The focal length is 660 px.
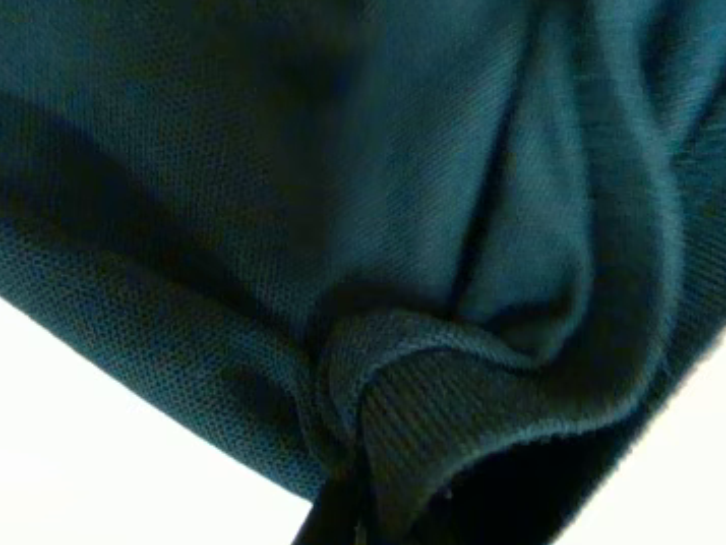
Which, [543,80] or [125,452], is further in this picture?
[125,452]

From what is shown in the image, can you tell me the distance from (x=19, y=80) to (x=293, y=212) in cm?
6.6

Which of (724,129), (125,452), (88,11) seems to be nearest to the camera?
(88,11)

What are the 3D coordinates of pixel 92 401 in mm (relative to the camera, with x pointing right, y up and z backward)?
(-87, -41, -214)

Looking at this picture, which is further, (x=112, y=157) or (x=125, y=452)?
(x=125, y=452)

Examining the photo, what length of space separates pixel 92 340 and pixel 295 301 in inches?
1.76

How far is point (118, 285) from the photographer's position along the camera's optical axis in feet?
0.47

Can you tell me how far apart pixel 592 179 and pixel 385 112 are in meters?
0.05

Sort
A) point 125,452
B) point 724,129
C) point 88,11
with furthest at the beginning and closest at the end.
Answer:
point 125,452 > point 724,129 > point 88,11

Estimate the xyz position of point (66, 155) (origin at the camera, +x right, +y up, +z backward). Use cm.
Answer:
(-6.6, 2.6, -14.8)

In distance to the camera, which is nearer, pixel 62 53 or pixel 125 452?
pixel 62 53

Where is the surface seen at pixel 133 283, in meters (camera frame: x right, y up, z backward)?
(-0.050, -0.002, -0.145)

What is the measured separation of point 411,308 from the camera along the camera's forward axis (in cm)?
15.9

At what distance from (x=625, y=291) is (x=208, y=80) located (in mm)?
113

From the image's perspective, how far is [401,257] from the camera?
157 millimetres

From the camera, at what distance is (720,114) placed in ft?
0.53

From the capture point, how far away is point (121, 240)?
0.15 meters

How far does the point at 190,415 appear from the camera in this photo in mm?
148

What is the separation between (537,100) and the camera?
6.14 inches

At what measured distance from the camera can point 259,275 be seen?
15.5 centimetres

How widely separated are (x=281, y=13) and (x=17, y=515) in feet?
0.65

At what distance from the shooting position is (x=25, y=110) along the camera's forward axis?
0.479 ft

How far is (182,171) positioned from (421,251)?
5.9 centimetres
